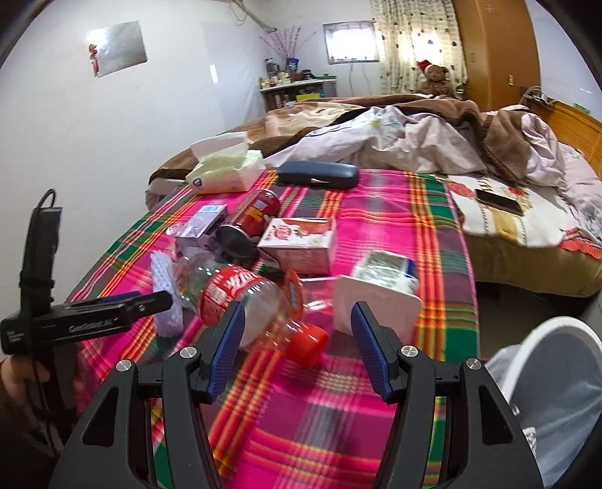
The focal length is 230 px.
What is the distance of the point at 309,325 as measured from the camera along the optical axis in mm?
150

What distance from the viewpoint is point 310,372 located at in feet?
0.523

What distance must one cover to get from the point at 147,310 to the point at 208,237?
0.110m

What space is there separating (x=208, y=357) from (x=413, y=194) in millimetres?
345

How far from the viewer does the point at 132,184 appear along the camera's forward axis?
44.27 inches

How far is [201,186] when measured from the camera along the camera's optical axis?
41.9 cm

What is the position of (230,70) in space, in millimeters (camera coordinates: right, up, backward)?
(-587, 1639, -1585)

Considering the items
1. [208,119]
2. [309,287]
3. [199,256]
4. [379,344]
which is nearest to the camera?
[379,344]

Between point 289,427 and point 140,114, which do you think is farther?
point 140,114

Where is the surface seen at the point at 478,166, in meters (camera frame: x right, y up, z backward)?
(0.600, 0.274, -0.547)

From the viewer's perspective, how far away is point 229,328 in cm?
9.3

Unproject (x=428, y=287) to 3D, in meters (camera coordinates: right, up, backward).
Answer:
(0.128, -0.036, -0.194)

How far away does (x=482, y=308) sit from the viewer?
604 millimetres

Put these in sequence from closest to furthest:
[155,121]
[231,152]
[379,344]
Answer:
[379,344], [231,152], [155,121]

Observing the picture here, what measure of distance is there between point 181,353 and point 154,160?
1584mm

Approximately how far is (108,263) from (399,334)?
450mm

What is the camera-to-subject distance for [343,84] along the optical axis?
2053mm

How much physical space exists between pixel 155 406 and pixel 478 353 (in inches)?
11.04

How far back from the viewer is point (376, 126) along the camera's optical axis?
0.565 meters

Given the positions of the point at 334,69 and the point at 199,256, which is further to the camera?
the point at 334,69

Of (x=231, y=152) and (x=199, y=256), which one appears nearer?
(x=199, y=256)

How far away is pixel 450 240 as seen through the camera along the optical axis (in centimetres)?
23.1

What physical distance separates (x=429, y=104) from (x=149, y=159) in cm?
153.0
